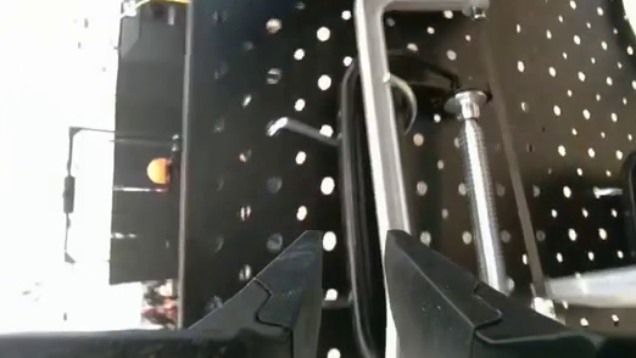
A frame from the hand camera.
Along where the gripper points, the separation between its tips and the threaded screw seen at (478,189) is 7.6 centimetres.
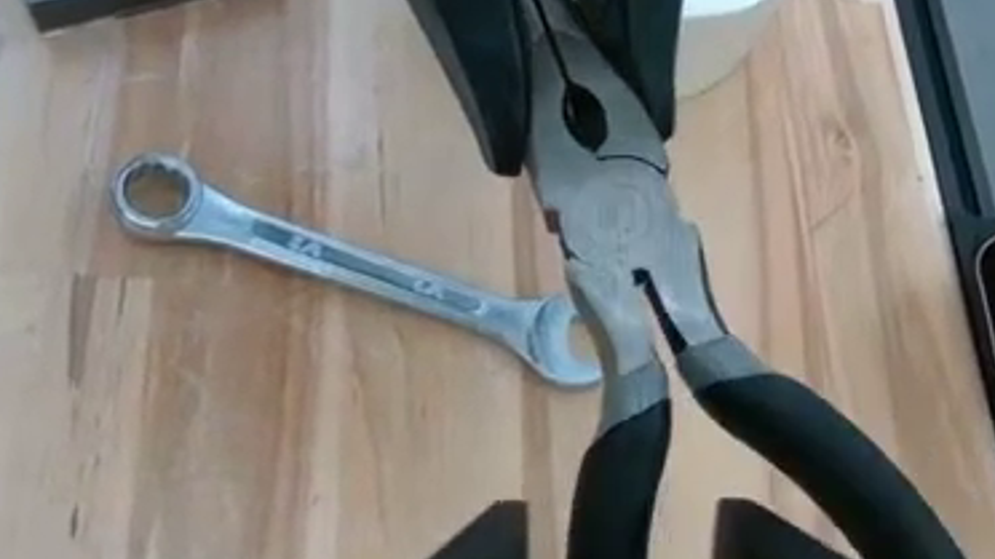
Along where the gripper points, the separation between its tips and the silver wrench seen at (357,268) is 11.7 centimetres.
